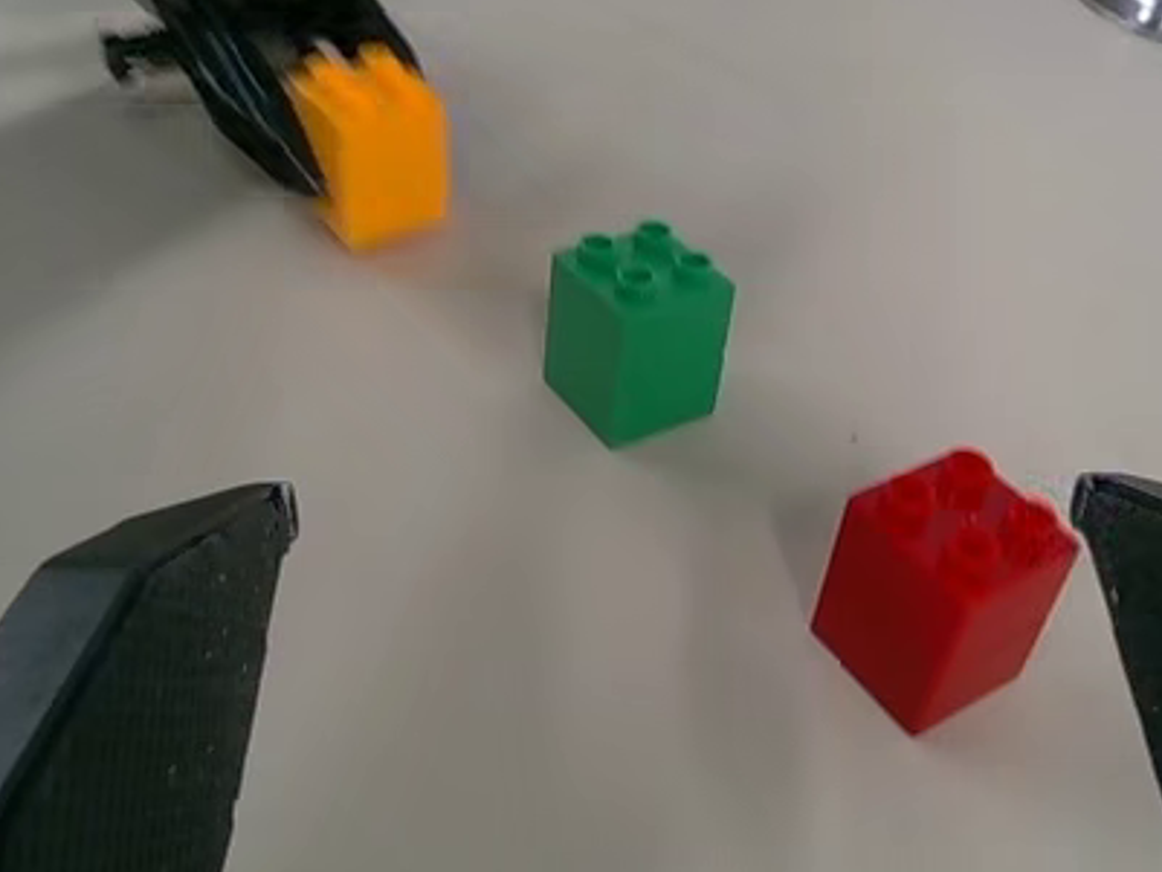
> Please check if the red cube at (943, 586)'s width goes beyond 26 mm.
yes
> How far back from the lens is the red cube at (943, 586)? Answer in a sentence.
The z-distance from the camera to the red cube at (943, 586) is 190 mm.
